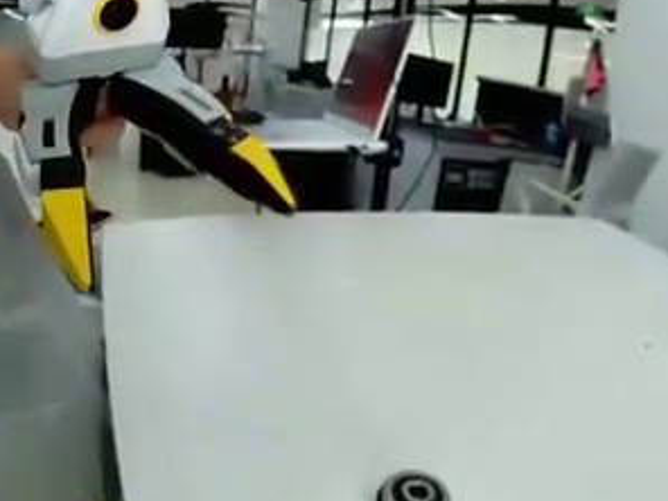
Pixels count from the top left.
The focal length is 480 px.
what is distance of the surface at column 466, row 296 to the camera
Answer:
567 mm, roughly.
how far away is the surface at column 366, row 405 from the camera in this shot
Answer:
353 mm, roughly.
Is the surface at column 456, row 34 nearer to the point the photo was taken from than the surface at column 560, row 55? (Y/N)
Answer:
N
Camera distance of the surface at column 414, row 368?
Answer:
I'd estimate 410 mm.
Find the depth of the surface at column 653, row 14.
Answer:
It's about 1796 mm away.
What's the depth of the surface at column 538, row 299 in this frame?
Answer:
Approximately 595 mm.
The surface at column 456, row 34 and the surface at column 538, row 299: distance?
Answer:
Best guess: 3932 mm.
